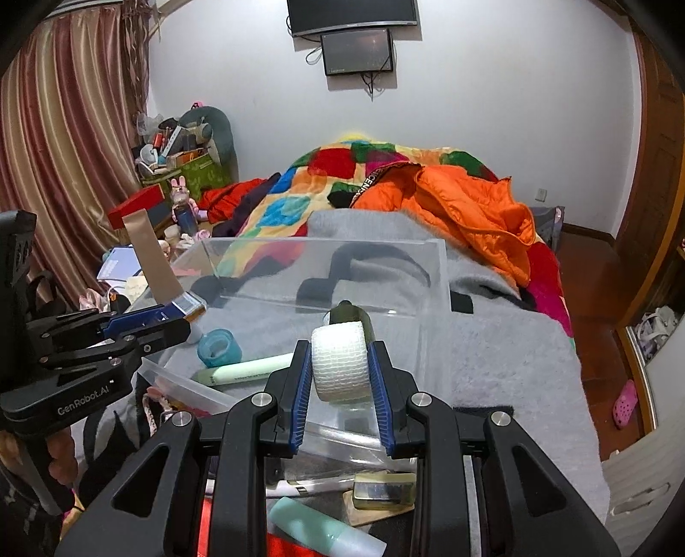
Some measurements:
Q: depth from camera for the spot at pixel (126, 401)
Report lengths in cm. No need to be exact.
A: 18 centimeters
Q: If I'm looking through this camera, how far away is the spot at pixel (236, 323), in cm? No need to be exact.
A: 26 centimeters
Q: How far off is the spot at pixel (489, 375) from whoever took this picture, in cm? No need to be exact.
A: 17 centimeters
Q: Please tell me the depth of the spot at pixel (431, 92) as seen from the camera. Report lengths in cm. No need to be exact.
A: 118 centimeters
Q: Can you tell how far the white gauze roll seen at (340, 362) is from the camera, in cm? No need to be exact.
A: 11 centimeters
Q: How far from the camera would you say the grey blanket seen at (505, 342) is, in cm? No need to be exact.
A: 20 centimeters
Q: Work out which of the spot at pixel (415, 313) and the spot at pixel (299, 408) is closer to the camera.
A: The spot at pixel (299, 408)
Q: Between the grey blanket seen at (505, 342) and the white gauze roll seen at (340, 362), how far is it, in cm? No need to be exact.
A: 17 centimeters
